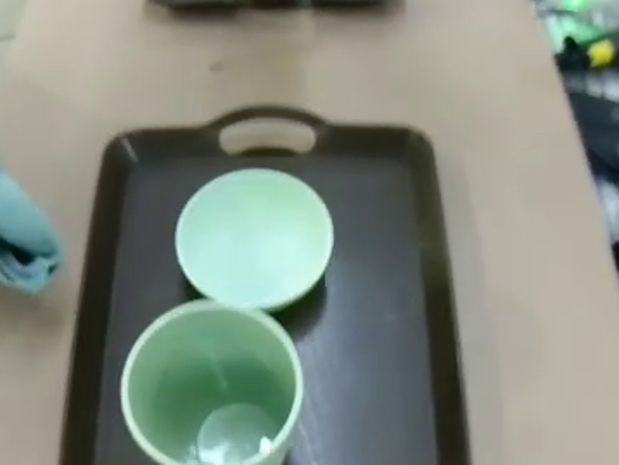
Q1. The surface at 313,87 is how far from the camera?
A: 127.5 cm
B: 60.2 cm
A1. B

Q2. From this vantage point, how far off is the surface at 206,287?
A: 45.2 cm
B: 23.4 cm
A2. A

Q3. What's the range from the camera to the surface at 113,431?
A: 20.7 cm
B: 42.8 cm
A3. B

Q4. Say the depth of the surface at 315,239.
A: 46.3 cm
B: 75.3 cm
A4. A

